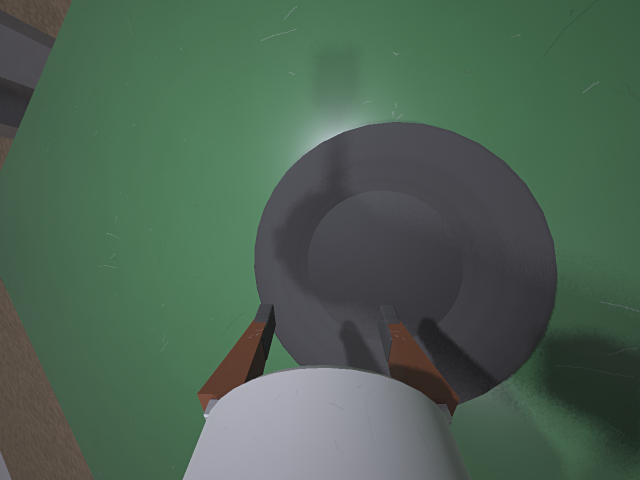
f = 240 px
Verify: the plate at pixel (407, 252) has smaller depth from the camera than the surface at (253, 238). Yes
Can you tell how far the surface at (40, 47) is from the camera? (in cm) 89.2
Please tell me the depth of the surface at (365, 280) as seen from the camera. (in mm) 212
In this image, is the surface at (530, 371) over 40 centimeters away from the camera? No
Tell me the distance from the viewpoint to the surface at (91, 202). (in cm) 35.2
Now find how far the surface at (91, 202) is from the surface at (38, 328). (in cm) 28.2
